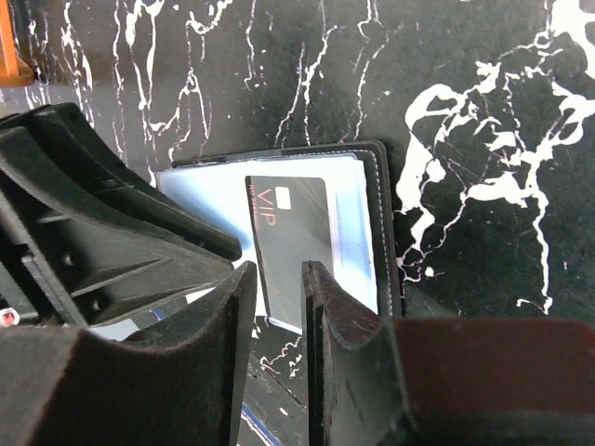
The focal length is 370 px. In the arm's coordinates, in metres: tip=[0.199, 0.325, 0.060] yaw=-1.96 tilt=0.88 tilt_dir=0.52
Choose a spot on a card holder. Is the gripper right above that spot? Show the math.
Card holder: at (358, 214)
Spot straight below the gripper: (326, 243)
Gap right in the image ≈ 0.016 m
Gap up in the image ≈ 0.019 m
Image right, in the arm's axes = (cos(yaw), sin(yaw)) = (cos(-1.96), sin(-1.96)) = (-0.379, -0.925)
Image up, in the arm's axes = (-sin(yaw), cos(yaw)) = (0.925, -0.379)
Move = gap right * image right + gap up * image up = 0.016 * (-0.379, -0.925) + 0.019 * (0.925, -0.379) = (0.012, -0.022) m
New position = tip + move = (0.199, 0.325) + (0.012, -0.022) = (0.211, 0.303) m
Distance to move = sqrt(0.012^2 + (-0.022)^2) = 0.025 m
Lined up (within 0.02 m)? 0.025 >= 0.02, so no
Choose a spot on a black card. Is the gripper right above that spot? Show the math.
Black card: at (288, 232)
Spot straight below the gripper: (326, 243)
Gap right in the image ≈ -0.022 m
Gap up in the image ≈ -0.001 m
Image right, in the arm's axes = (cos(yaw), sin(yaw)) = (cos(-1.96), sin(-1.96)) = (-0.379, -0.925)
Image up, in the arm's axes = (-sin(yaw), cos(yaw)) = (0.925, -0.379)
Move = gap right * image right + gap up * image up = -0.022 * (-0.379, -0.925) + (-0.001) * (0.925, -0.379) = (0.007, 0.021) m
New position = tip + move = (0.199, 0.325) + (0.007, 0.021) = (0.206, 0.346) m
Distance to move = sqrt(0.007^2 + 0.021^2) = 0.022 m
Lined up (within 0.02 m)? 0.022 >= 0.02, so no
